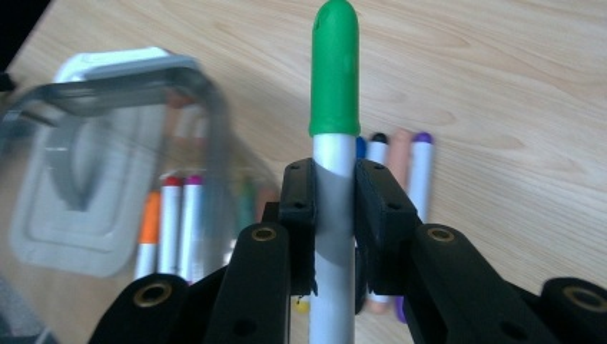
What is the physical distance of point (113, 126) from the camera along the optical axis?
328mm

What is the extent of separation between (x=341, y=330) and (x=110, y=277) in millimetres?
280

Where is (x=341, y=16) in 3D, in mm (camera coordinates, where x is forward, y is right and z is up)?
(99, 12, 49)

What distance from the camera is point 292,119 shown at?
0.922ft

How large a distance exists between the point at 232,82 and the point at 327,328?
26.5cm

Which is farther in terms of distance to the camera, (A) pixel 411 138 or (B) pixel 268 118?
(B) pixel 268 118

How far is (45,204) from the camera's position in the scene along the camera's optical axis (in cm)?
33.4

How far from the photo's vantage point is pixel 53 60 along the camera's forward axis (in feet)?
1.30

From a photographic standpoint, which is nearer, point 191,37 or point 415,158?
point 415,158

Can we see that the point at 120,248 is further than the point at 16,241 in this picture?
No

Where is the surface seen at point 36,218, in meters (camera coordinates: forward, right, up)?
(0.332, -0.287, -0.051)

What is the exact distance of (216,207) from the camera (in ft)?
0.46

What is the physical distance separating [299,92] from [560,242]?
0.23 m

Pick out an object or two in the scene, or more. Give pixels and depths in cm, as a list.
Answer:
- green-capped marker (332, 86): 9.8 cm

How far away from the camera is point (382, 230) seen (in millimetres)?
75

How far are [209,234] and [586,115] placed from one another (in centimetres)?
26.2

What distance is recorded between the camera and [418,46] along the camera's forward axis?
0.26 metres

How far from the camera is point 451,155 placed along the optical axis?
236 millimetres
